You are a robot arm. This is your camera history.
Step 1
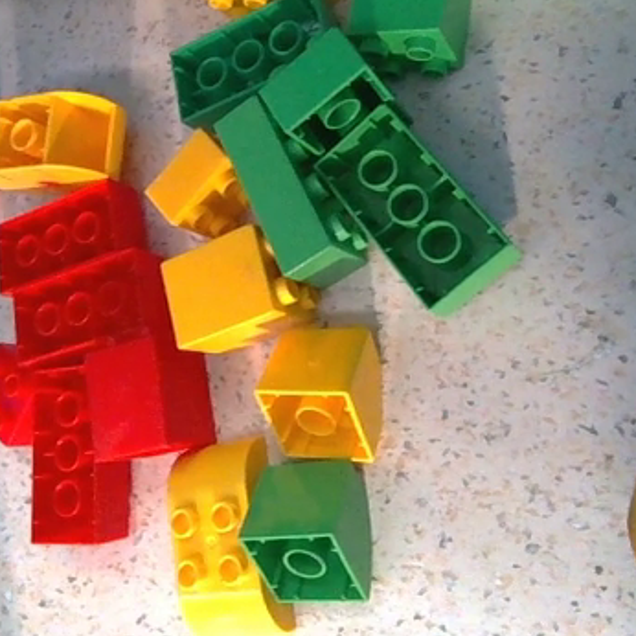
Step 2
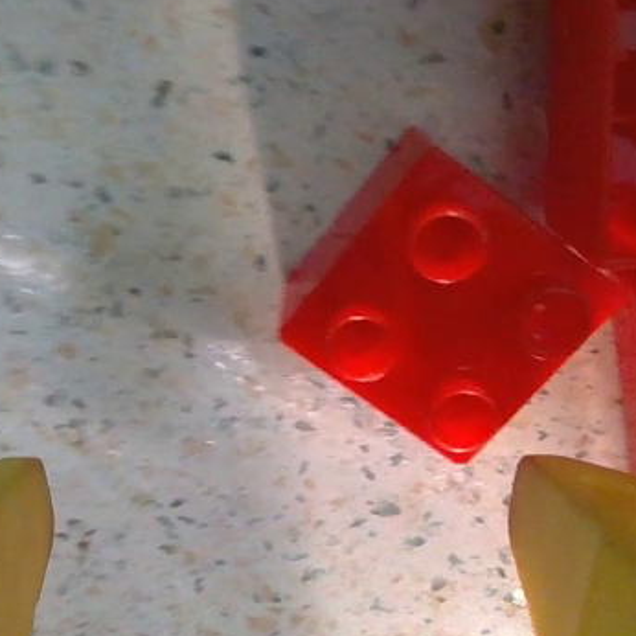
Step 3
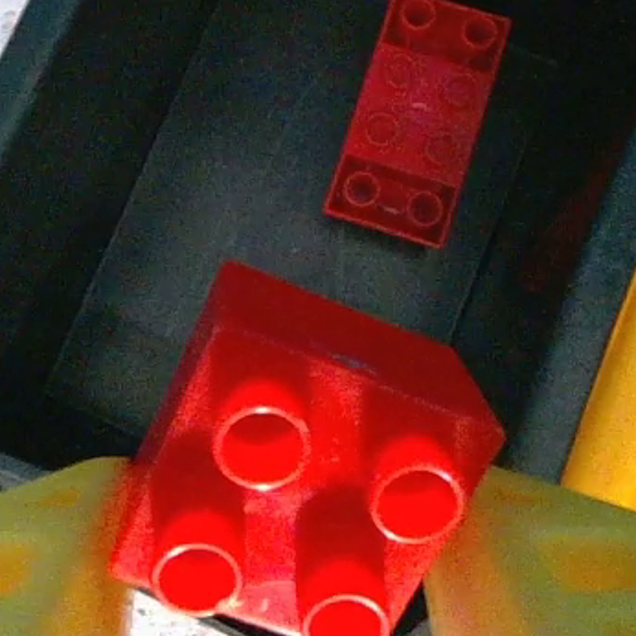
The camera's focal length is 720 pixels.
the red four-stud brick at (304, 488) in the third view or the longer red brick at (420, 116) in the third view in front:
the red four-stud brick
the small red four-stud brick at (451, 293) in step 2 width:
3 centimeters
